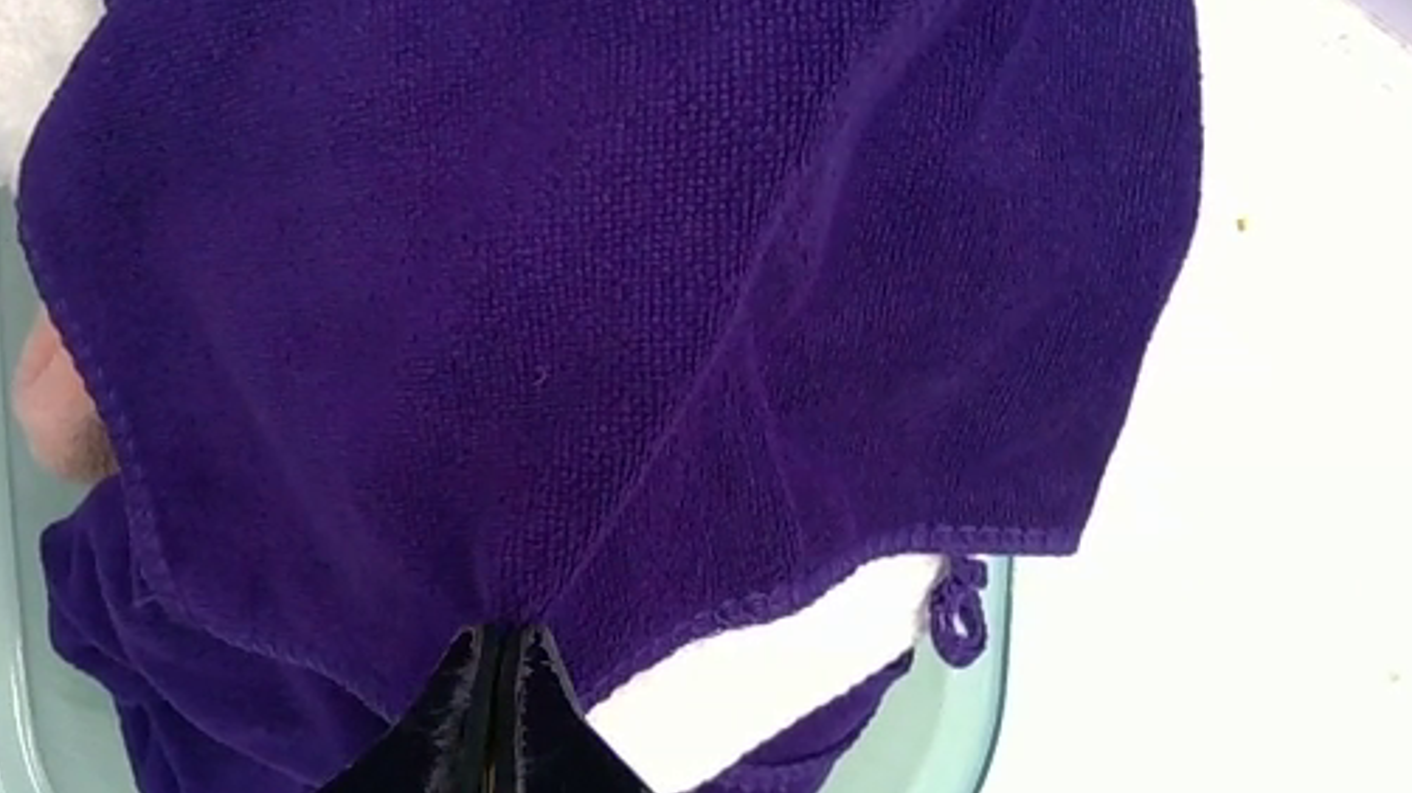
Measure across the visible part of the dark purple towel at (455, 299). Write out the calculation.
Real size ~ 18.3 cm
Edge pixels: (46, 299), (1165, 299)
Size in the image = 1165 - 46 = 1119 px
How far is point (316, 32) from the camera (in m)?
0.145
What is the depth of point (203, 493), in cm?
17.9
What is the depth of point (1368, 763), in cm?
42.2
